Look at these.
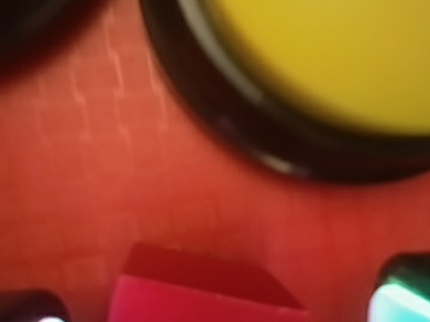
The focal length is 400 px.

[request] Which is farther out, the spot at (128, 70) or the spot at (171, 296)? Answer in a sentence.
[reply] Of the pair the spot at (128, 70) and the spot at (171, 296), the one farther out is the spot at (128, 70).
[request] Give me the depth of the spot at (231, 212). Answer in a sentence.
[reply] The spot at (231, 212) appears at a camera distance of 3.5 inches.
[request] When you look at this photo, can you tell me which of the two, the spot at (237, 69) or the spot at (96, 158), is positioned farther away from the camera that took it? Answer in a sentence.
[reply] Given the spot at (237, 69) and the spot at (96, 158), the farther one from the lens is the spot at (96, 158).
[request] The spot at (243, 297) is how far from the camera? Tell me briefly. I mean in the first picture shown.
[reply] The scene depth at the spot at (243, 297) is 2.5 inches.
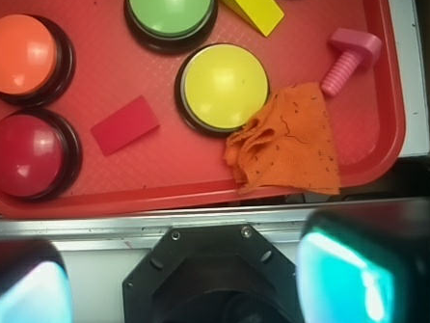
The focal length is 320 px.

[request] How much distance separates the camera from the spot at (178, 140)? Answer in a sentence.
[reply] From the lens, the spot at (178, 140) is about 11.8 inches away.
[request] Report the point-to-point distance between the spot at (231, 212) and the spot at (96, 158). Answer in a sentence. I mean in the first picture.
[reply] In the real scene, the spot at (231, 212) and the spot at (96, 158) are separated by 1.3 inches, point to point.
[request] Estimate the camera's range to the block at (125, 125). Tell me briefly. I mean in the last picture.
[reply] The block at (125, 125) sits 11.3 inches from the camera.
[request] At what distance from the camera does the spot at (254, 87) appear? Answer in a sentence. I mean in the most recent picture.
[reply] The range from the camera to the spot at (254, 87) is 10.6 inches.
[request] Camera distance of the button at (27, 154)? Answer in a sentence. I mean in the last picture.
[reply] The picture puts the button at (27, 154) at a depth of 9.9 inches.
